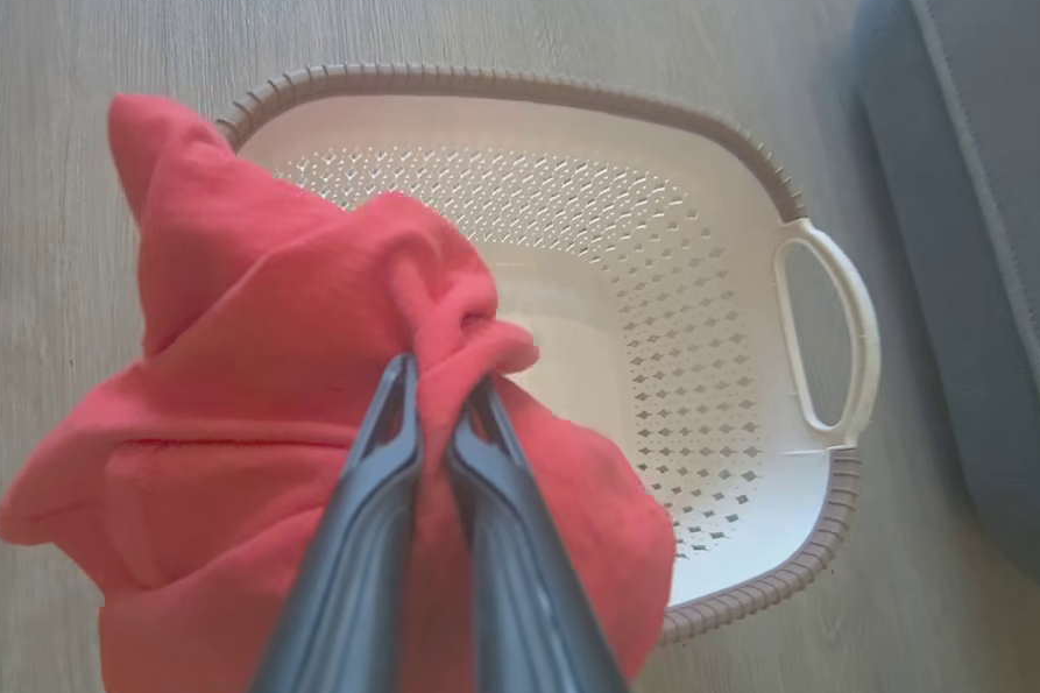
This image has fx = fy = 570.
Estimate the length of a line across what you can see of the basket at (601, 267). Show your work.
Actual size ≈ 27.7 cm
Edges: (426, 65), (839, 541)
Apparent size = √((839 − 426)² + (541 − 65)²) = 630 px
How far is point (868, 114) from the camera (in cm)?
51.6
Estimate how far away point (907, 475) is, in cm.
47.7
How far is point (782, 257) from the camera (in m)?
0.294
